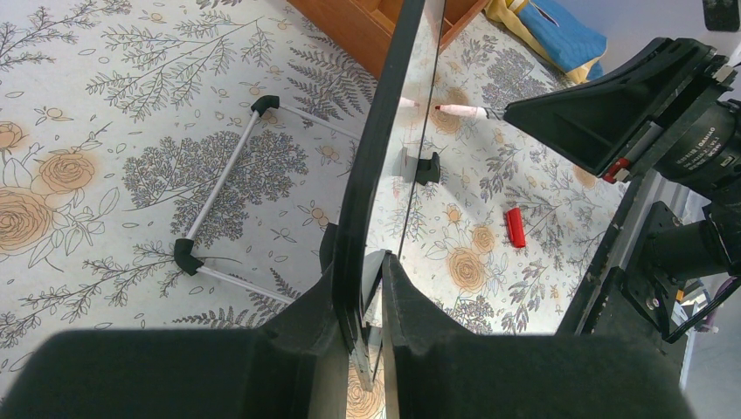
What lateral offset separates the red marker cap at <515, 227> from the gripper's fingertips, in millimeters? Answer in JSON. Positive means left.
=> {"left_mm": -147}
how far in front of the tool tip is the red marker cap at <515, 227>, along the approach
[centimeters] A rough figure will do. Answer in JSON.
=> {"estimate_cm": 15}
